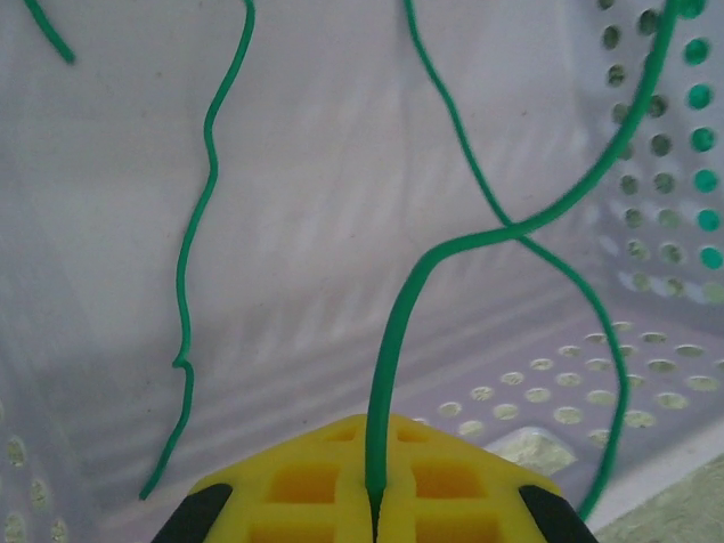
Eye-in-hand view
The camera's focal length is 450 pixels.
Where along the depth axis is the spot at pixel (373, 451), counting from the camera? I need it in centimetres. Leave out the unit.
6.7
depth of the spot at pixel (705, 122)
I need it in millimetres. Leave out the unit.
147
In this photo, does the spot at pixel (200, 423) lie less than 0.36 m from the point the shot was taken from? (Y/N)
Y.
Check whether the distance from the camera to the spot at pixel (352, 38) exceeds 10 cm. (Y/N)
Y.
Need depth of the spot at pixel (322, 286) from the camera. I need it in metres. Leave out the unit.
0.169
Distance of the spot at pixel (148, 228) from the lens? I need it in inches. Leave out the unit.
5.8
